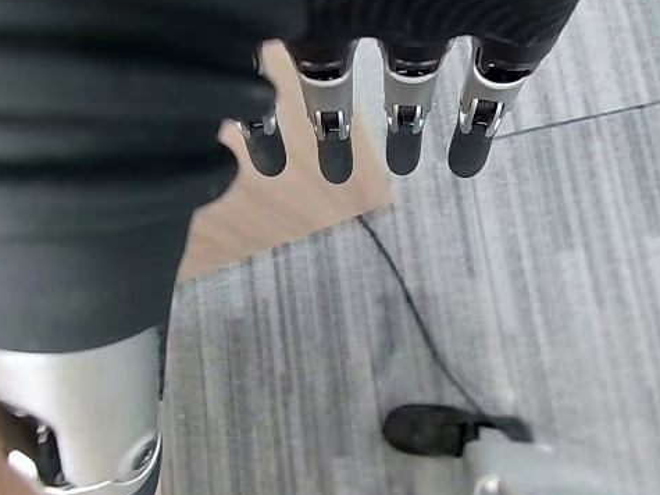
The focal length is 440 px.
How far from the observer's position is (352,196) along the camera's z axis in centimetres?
52.0

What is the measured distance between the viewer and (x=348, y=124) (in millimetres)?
160

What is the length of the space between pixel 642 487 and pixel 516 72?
0.600 meters

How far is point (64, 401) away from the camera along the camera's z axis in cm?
6.6

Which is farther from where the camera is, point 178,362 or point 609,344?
point 178,362

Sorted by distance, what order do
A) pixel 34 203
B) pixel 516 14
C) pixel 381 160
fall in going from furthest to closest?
pixel 381 160 → pixel 516 14 → pixel 34 203

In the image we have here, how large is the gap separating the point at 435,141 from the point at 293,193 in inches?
10.41

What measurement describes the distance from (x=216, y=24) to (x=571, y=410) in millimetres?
623

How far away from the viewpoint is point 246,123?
14.5cm

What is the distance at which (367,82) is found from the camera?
25.97 inches

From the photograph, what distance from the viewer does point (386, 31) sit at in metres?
0.080

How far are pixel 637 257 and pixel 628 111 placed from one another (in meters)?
0.190

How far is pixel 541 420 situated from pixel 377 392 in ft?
0.673

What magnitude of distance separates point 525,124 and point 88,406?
0.647 metres

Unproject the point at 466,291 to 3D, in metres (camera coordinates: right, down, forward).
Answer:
(0.182, 0.060, 0.588)

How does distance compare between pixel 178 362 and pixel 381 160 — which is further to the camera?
pixel 178 362

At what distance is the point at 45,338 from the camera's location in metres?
0.060

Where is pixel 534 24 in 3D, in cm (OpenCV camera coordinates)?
(3.7, -4.0, 8.2)

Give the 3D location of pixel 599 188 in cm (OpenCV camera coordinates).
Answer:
(34.6, -7.5, 57.8)

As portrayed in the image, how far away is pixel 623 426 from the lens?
0.527 m

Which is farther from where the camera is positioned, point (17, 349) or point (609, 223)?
point (609, 223)

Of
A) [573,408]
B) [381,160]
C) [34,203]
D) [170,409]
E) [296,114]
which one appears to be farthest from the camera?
[170,409]

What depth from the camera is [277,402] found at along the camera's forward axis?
613mm
